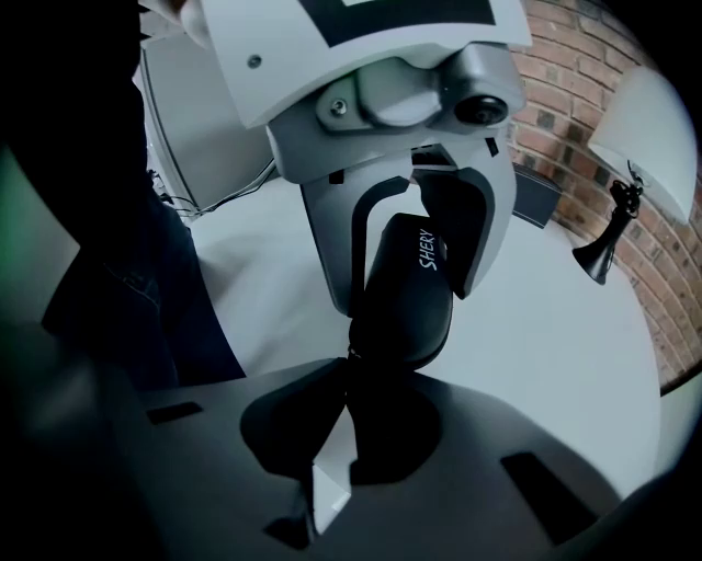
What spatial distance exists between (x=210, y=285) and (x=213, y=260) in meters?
0.07

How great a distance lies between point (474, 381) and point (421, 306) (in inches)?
3.41

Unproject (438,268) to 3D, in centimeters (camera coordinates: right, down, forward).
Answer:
(6.6, -0.7, 11.6)

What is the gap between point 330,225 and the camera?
9.3 cm

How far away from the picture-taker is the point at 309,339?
0.473 feet

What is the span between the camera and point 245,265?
0.749ft

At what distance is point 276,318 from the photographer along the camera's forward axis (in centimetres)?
16.2

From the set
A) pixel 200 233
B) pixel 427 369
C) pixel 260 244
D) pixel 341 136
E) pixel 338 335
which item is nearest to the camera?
pixel 341 136

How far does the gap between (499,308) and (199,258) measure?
49.0 cm

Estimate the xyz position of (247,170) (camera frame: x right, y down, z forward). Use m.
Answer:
(-0.495, -0.523, 0.635)

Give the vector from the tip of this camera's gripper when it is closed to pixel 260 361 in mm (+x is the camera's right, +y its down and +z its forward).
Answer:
(-75, 23, 25)

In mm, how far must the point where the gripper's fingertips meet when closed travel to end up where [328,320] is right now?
53

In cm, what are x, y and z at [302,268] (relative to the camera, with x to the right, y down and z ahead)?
(-6.3, -1.3, 21.0)

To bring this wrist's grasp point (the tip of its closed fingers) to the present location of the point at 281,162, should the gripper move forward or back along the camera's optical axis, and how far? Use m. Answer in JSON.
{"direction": "back", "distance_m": 0.038}

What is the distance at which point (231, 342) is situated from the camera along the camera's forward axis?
146mm

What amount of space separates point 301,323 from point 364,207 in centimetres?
12.2

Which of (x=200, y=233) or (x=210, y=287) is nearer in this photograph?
(x=210, y=287)

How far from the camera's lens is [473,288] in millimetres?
120

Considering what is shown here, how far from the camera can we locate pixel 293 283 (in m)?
0.19

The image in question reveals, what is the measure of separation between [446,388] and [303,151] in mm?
115

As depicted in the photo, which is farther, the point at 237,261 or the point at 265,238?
the point at 265,238

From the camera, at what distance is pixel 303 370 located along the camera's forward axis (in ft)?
0.22

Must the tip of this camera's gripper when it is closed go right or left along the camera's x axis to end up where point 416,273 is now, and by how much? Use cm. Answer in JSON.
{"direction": "right", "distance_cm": 5.0}

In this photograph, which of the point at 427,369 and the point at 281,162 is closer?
the point at 281,162

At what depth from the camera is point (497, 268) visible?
17.4 centimetres

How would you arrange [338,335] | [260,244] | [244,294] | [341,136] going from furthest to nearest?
1. [260,244]
2. [244,294]
3. [338,335]
4. [341,136]

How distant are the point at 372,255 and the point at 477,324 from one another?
0.476ft
